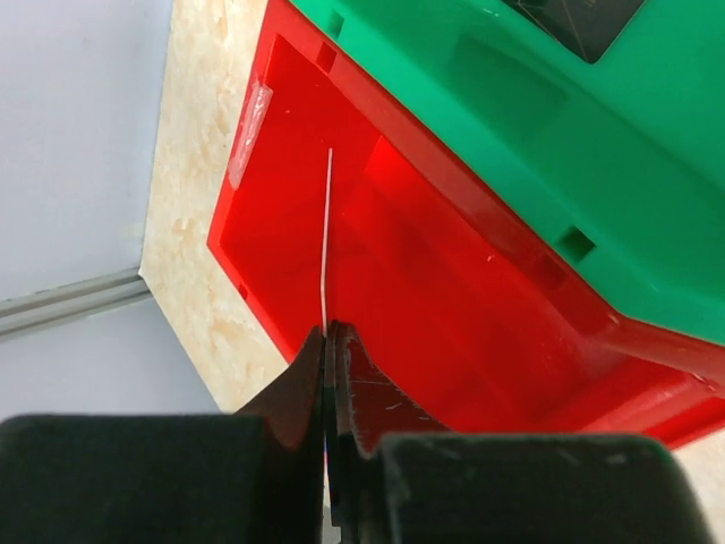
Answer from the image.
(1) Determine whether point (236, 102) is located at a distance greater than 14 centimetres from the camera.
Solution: yes
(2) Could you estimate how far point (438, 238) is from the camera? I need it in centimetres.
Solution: It's 22.9 centimetres away.
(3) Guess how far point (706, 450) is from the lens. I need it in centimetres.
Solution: I'd estimate 17.3 centimetres.
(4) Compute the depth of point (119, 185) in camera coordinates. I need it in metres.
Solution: The camera is 0.461 metres from point (119, 185).
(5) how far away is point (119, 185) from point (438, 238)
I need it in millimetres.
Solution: approx 363 millimetres
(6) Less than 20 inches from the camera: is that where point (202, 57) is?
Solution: yes
